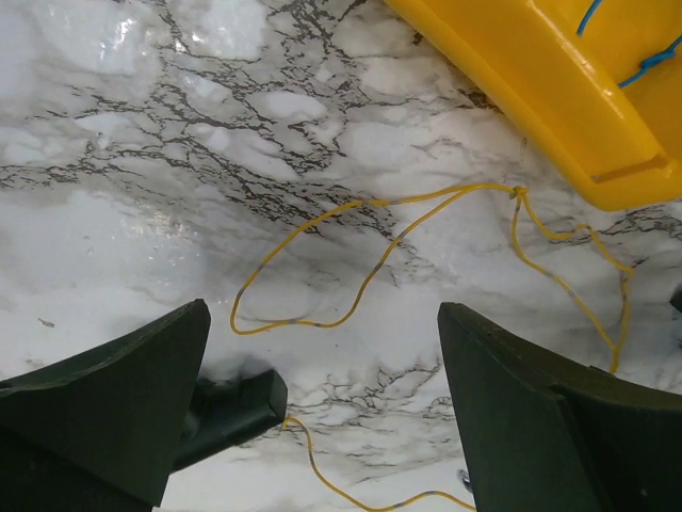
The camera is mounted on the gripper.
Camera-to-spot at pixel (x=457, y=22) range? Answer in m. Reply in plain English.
From the viewpoint of this photo, the spot at pixel (x=457, y=22) is 0.110 m away.
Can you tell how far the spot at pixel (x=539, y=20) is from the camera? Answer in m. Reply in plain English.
The spot at pixel (x=539, y=20) appears at a camera distance of 0.104 m.
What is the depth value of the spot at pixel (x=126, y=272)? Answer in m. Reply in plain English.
Looking through the camera, the spot at pixel (x=126, y=272) is about 0.167 m away.
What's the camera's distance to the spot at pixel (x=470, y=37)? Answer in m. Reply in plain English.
The spot at pixel (x=470, y=37) sits 0.112 m from the camera.
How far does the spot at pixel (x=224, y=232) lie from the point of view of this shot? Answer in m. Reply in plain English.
The spot at pixel (x=224, y=232) sits 0.165 m from the camera.
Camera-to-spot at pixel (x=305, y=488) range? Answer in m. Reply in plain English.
The estimated depth of the spot at pixel (x=305, y=488) from the camera is 0.230 m.
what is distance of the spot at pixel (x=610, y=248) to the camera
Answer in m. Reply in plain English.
From the look of it, the spot at pixel (x=610, y=248) is 0.186 m from the camera.
